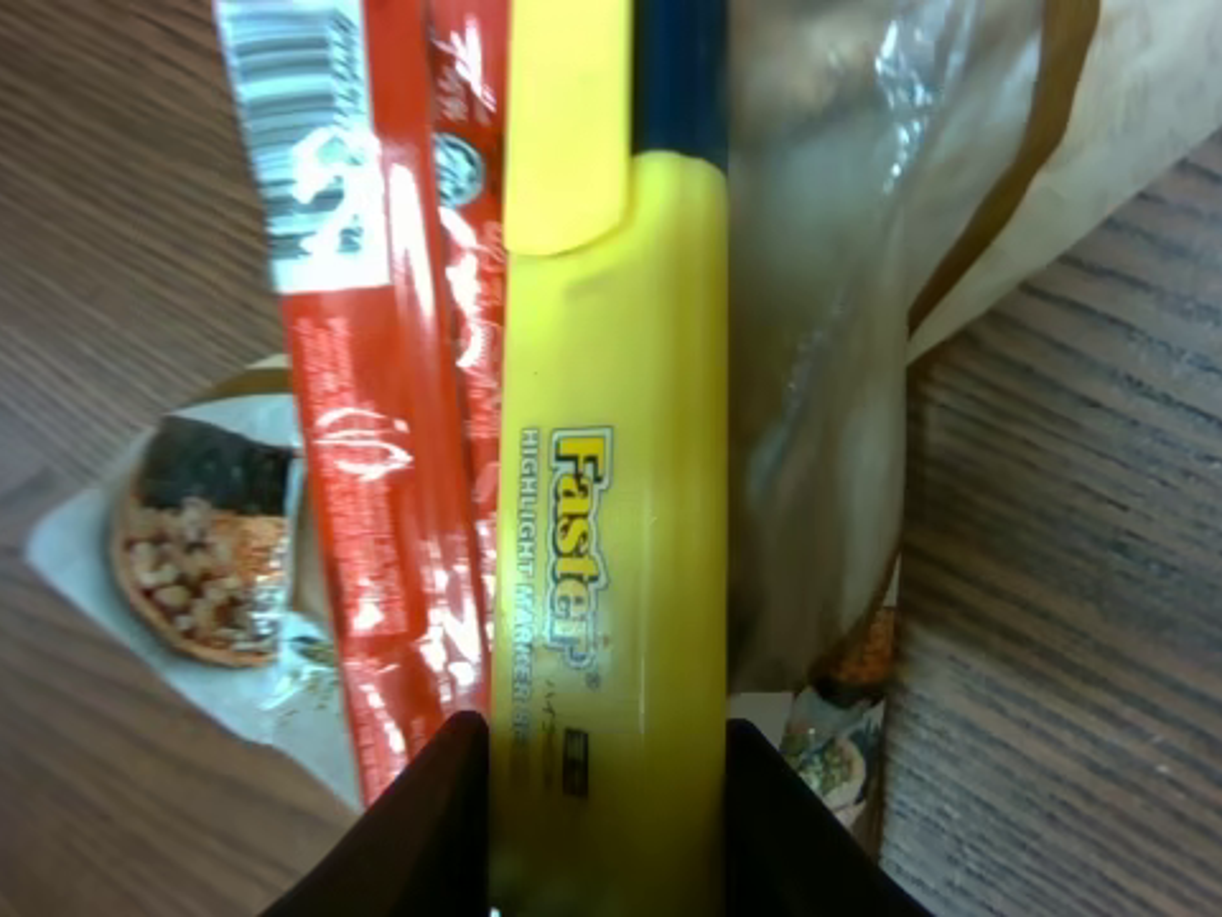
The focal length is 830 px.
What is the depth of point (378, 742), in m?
0.099
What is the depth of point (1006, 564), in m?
0.114
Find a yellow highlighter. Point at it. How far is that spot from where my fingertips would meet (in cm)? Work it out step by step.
Where the fingertips would meet: pixel (609, 758), depth ≈ 9.5 cm
Yellow highlighter: pixel (609, 610), depth ≈ 7.6 cm
Forward = object depth - fingertip depth = 7.6 - 9.5 = -1.9 cm
Right of the fingertips ≈ 0.0 cm
Down from the fingertips ≈ -2.1 cm
Straight-line distance = sqrt(forward^2 + right^2 + down^2) = sqrt((-1.9)^2 + 0.0^2 + (-2.1)^2) = 2.8 cm
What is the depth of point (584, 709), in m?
0.076
